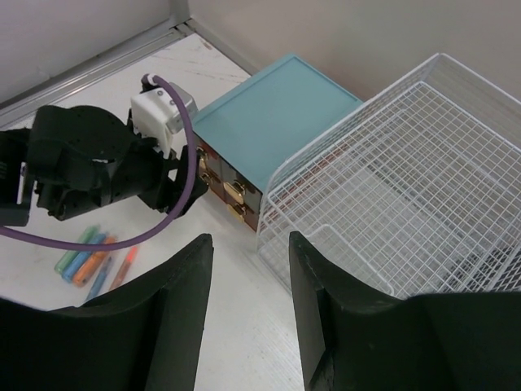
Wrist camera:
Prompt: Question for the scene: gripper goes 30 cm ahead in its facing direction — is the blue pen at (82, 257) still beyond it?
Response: no

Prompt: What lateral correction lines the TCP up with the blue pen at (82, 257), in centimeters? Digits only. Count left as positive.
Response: +26.6

